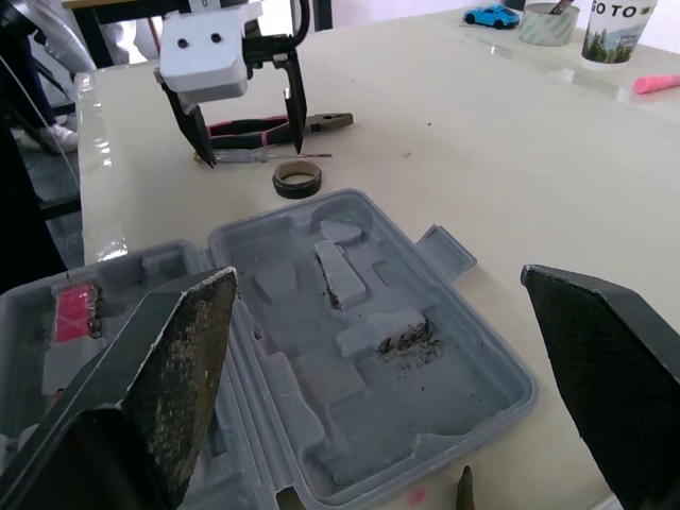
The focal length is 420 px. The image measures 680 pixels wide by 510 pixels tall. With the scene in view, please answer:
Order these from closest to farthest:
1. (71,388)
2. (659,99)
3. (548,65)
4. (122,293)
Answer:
(71,388), (122,293), (659,99), (548,65)

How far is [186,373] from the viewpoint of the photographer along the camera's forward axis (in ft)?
0.230

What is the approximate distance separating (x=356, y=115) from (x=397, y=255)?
26.1 cm

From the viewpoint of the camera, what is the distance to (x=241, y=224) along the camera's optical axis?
0.289 metres

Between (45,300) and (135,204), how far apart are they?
12.7 centimetres

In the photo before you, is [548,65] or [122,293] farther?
[548,65]

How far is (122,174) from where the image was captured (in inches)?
15.81

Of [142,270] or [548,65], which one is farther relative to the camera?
[548,65]

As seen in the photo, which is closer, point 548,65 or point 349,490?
point 349,490

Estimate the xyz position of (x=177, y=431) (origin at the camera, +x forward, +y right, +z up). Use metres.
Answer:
(0.067, -0.027, -0.028)

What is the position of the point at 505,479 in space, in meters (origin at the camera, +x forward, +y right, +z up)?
(0.181, 0.071, -0.098)

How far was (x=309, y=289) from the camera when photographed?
10.30 inches

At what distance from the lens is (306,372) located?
0.216m

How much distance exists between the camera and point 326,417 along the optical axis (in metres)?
0.197

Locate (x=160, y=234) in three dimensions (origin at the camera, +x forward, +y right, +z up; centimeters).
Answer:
(32.7, -14.3, 1.7)

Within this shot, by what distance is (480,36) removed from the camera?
0.715 m

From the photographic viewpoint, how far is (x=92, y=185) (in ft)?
1.281

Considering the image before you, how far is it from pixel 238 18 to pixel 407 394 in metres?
0.227

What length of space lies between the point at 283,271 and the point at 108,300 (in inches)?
4.34

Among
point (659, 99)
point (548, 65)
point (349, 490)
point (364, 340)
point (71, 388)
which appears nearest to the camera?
point (71, 388)

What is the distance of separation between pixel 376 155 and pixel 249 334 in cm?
25.3

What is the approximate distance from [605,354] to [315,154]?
0.364m

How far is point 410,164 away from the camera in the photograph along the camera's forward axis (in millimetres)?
401
